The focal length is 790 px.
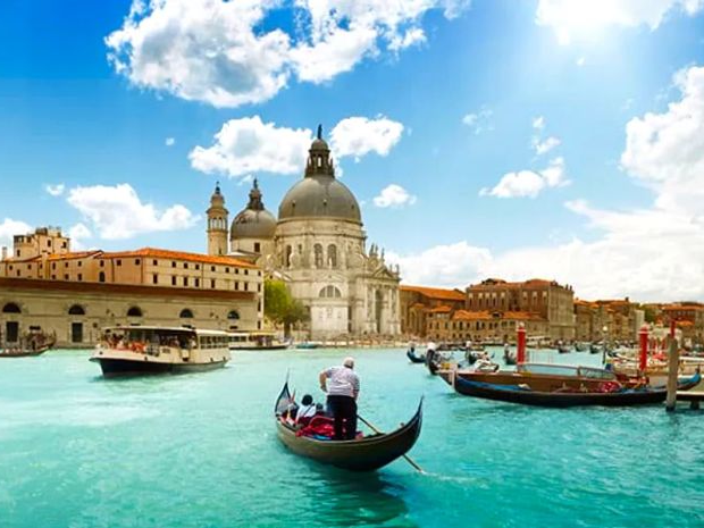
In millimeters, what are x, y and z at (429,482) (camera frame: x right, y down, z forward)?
(1127, 3159, 11389)

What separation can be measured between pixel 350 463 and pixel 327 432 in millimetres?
999

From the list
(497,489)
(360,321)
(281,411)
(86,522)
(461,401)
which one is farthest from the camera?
(360,321)

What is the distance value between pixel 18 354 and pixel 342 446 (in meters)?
30.5

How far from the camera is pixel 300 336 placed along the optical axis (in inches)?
2750

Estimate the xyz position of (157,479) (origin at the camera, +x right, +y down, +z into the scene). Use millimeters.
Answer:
(-2874, 3184, 11577)

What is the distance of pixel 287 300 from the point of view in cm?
6866

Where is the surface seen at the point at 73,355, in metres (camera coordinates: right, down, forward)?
(-13.96, 4.61, 39.26)

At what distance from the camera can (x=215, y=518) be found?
31.6 ft

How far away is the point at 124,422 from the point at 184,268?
4058 cm

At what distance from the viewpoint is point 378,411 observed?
1985 cm

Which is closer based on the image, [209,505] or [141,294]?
[209,505]

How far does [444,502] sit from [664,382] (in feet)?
54.4

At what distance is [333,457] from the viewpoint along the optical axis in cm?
1143

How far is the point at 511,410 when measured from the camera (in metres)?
19.4

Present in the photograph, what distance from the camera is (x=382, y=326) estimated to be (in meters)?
78.7

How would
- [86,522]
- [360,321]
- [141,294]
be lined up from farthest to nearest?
[360,321]
[141,294]
[86,522]

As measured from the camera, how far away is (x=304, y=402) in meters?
13.8

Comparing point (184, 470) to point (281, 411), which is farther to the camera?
point (281, 411)

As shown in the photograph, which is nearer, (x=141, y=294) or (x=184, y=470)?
(x=184, y=470)

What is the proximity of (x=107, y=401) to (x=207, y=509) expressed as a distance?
11257 mm

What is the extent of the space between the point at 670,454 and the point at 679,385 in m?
9.28

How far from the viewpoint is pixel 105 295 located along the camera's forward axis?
4760 centimetres
